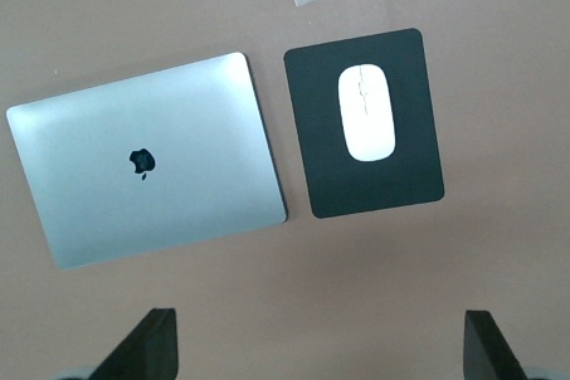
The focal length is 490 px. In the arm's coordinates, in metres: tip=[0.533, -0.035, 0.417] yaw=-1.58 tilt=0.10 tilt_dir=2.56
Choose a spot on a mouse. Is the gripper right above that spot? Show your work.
Mouse: at (366, 113)
Going straight down, the gripper lands at: (362, 130)
Error right in the picture ≈ 0.005 m
Error up in the picture ≈ 0.019 m
Picture right, in the arm's axes = (cos(yaw), sin(yaw)) = (cos(-1.58), sin(-1.58)) = (-0.009, -1.000)
Picture up, in the arm's axes = (-sin(yaw), cos(yaw)) = (1.000, -0.009)
Move = error right × picture right + error up × picture up = 0.005 × (-0.009, -1.000) + 0.019 × (1.000, -0.009) = (0.019, -0.005) m
New position = tip + move = (0.533, -0.035) + (0.019, -0.005) = (0.552, -0.040) m
Length of the move = √(0.019² + (-0.005)²) = 0.01965 m
Lined up (within 0.02 m)? 0.01965 < 0.02, so yes
